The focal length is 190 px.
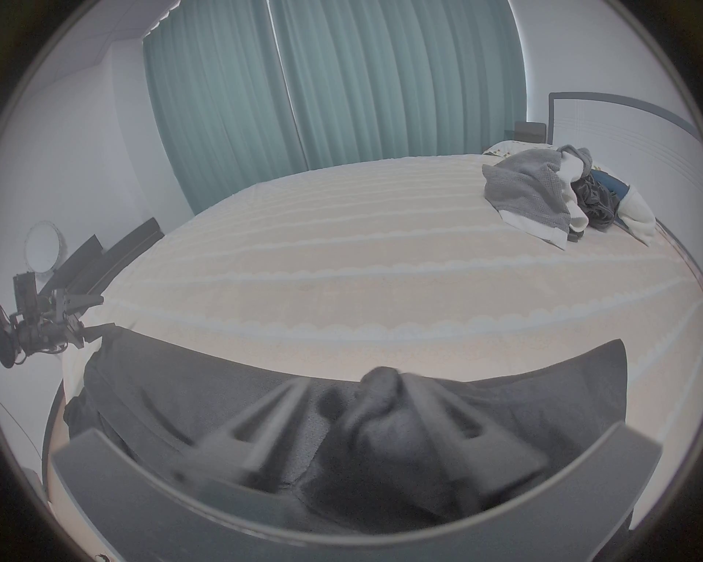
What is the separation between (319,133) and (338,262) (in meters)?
1.505

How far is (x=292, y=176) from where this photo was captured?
1.036 meters

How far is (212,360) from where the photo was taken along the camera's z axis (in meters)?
0.136

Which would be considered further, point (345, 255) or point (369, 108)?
point (369, 108)

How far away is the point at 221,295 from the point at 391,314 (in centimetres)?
20.8

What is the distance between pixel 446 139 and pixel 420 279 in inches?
58.92

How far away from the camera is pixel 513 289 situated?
0.145 metres

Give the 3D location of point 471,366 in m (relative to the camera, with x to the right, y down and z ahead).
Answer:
(0.079, 0.056, 0.106)

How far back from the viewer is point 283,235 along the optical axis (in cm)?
31.9

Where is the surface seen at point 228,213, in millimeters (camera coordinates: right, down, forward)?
(-468, -259, 623)

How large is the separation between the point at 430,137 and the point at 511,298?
148.4cm

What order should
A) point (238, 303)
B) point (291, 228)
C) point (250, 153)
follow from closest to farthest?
point (238, 303)
point (291, 228)
point (250, 153)

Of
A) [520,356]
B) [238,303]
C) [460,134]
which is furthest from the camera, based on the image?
[460,134]

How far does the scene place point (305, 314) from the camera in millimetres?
169

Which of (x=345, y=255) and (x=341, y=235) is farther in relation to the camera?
(x=341, y=235)

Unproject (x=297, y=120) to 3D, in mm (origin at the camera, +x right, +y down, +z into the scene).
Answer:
(-412, -1237, 1163)

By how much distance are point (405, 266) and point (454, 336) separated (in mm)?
91

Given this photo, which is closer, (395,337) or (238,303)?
(395,337)

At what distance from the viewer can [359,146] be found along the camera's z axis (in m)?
1.242

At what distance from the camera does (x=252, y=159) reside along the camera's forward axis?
1404 mm

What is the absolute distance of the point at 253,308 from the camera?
185 mm

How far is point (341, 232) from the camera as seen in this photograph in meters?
0.283

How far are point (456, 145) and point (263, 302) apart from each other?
1.605 meters
